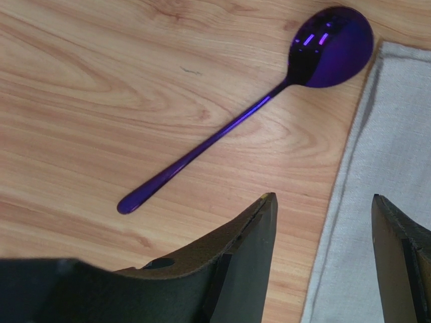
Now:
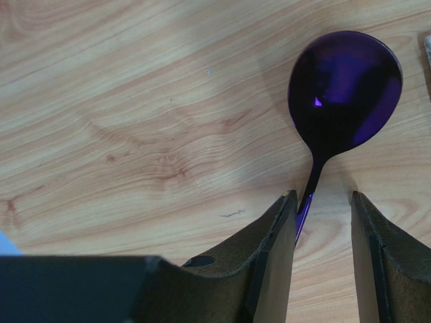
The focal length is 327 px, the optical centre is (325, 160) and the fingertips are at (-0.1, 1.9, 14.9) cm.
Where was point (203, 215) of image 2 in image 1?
[167, 58]
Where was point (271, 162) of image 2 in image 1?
[245, 53]
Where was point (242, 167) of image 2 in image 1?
[224, 42]
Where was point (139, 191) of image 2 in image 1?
[131, 7]
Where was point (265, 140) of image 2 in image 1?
[252, 36]
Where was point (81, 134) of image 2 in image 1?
out of view
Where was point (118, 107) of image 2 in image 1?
out of view
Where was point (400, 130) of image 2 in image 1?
[336, 87]
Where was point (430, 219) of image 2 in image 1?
[318, 158]
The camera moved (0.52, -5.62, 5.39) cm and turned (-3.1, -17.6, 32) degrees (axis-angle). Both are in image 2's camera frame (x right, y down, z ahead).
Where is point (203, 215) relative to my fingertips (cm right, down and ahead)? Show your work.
Same point in image 1: (167, 58)
Lens distortion: small
With the camera's turn undone = (167, 58) rotated by (3.1, 17.6, -32) degrees = (242, 116)
Parallax in y = 116 - 215 = -99 px
Pixels from centre = 116 - 160 = -44 px
Depth = (focal length · move down - pixels from centre · move ahead) / parallax = (327 · (-5.62) - (-44) · 5.39) / (-99) = (-1837.74 - (-237.16)) / (-99) = -1600.58 / (-99) = 16.2 cm
Right of the camera = (x - centre x) · depth / focal length = (203 - 325) · 16.2 / 327 = -6.0 cm
Down from the camera = (y - centre y) · depth / focal length = (215 - 160) · 16.2 / 327 = 2.7 cm
From the fingertips = (right, down, depth) - fingertips = (-6.0, 2.7, 16.2) - (-0.1, 1.9, 14.9) = (-5.9, 0.8, 1.3) cm
Between the fingers? no
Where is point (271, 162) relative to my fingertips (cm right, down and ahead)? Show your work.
Same point in image 1: (245, 53)
Lens distortion: small
With the camera's turn undone = (245, 53) rotated by (3.1, 17.6, -32) degrees = (294, 70)
Parallax in y = 70 - 162 = -92 px
Pixels from centre = 70 - 160 = -90 px
Depth = (focal length · move down - pixels from centre · move ahead) / parallax = (327 · (-5.62) - (-90) · 5.39) / (-92) = (-1837.74 - (-485.1)) / (-92) = -1352.64 / (-92) = 14.7 cm
Right of the camera = (x - centre x) · depth / focal length = (271 - 325) · 14.7 / 327 = -2.4 cm
Down from the camera = (y - centre y) · depth / focal length = (162 - 160) · 14.7 / 327 = 0.1 cm
From the fingertips = (right, down, depth) - fingertips = (-2.4, 0.1, 14.7) - (-0.1, 1.9, 14.9) = (-2.3, -1.8, -0.2) cm
Between the fingers? maybe
